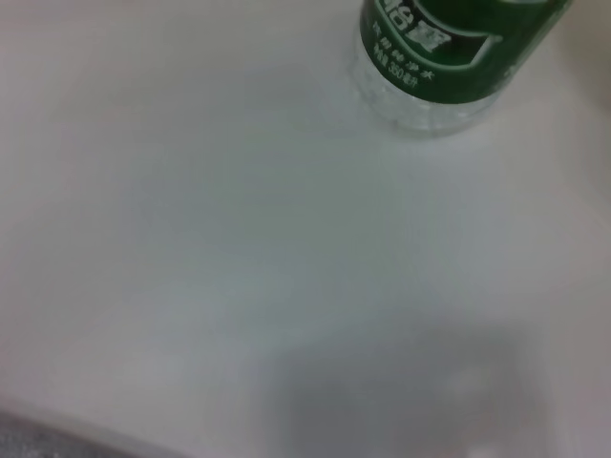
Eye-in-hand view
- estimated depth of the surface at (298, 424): 19.4 centimeters
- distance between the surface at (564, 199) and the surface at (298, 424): 13.3 centimeters
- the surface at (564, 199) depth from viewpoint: 22.8 centimeters
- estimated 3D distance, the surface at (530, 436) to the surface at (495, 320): 4.1 centimeters
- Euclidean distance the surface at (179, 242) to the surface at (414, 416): 10.2 centimeters
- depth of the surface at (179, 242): 20.6 centimeters
